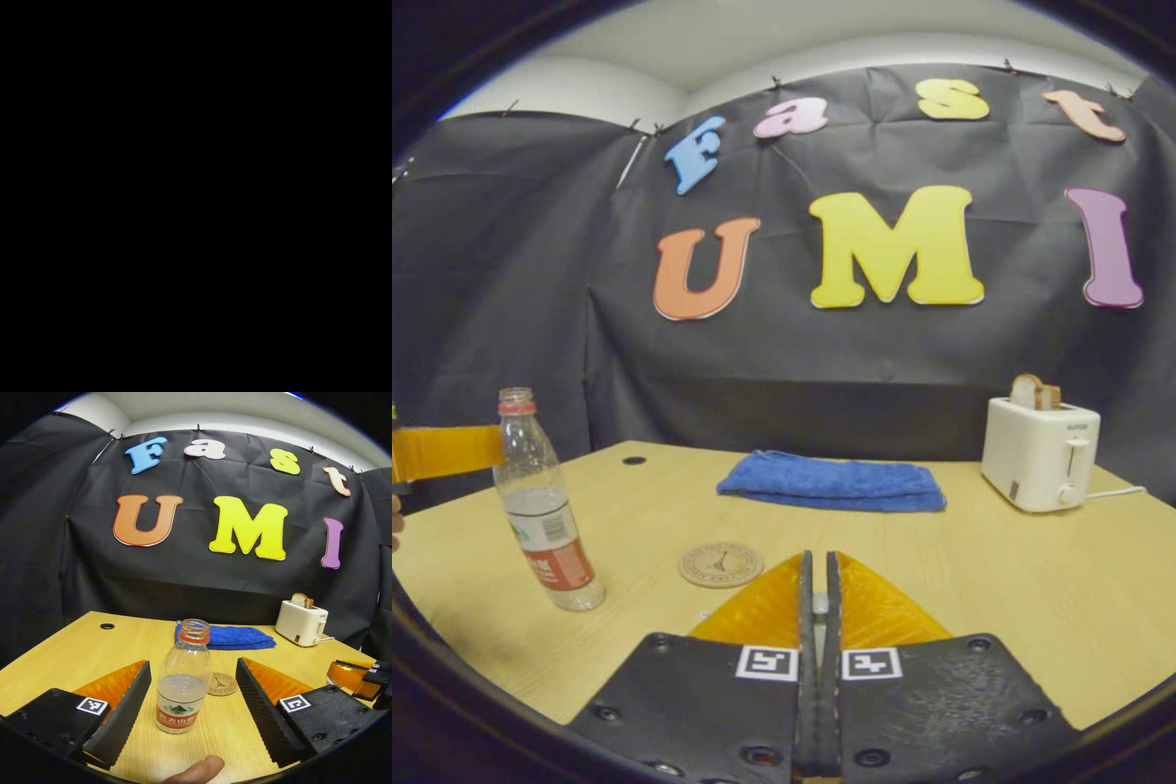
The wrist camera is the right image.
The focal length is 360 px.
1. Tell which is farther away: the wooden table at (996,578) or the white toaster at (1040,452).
Out of the wooden table at (996,578) and the white toaster at (1040,452), the one further from the camera is the white toaster.
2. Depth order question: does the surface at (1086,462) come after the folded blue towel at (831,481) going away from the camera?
No
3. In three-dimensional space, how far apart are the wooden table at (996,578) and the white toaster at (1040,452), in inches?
The segment joining the wooden table at (996,578) and the white toaster at (1040,452) has a length of 7.9 inches.
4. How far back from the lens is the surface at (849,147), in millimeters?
Looking through the camera, the surface at (849,147) is about 656 millimeters away.
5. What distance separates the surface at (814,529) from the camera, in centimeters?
The range from the camera to the surface at (814,529) is 41.9 centimeters.
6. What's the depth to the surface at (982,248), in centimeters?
The surface at (982,248) sits 53.9 centimeters from the camera.
